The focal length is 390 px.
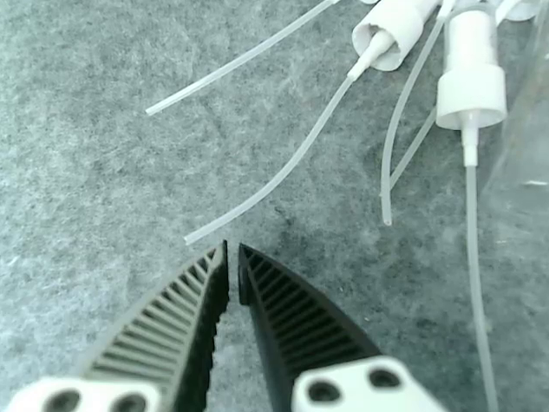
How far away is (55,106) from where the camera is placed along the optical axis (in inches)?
7.39

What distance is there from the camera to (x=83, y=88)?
0.189m

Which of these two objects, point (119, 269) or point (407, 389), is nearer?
point (407, 389)

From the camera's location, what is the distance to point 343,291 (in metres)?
0.158

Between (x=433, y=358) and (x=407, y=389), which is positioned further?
(x=433, y=358)

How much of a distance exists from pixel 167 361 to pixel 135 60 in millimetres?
154

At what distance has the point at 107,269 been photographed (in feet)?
0.554

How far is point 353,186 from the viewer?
0.167 meters

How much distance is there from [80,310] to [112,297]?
15 mm

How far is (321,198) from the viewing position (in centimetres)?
16.7

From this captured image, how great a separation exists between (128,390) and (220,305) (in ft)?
0.169

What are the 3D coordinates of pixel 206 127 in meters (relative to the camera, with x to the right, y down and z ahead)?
(-0.031, -0.036, 0.179)

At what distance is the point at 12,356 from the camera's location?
16.4cm

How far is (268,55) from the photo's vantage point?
18.4 cm

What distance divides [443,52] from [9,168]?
20.6 cm

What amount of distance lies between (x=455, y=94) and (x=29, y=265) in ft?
0.636

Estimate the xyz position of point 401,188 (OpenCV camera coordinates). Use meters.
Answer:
(0.053, -0.007, 0.165)

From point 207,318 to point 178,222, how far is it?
7.5 cm

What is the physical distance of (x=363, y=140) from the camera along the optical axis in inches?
6.74

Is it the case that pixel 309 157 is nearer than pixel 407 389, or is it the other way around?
pixel 407 389

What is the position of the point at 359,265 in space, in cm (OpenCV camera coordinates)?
(3.5, 2.4, 16.0)
